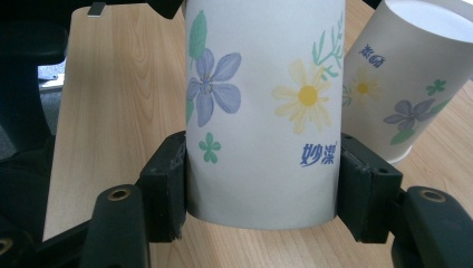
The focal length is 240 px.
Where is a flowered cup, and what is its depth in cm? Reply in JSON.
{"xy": [409, 57], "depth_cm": 10.8}
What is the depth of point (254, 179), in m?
0.072
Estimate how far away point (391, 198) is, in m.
0.070
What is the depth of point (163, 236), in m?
0.073
